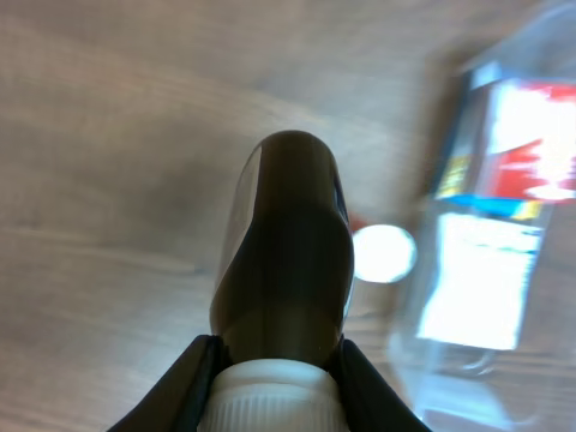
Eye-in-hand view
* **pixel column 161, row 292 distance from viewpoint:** 35.5 centimeters
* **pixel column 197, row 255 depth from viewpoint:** 35.2 centimeters
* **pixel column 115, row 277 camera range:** 34.9 centimeters
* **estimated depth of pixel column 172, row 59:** 32.4 centimeters
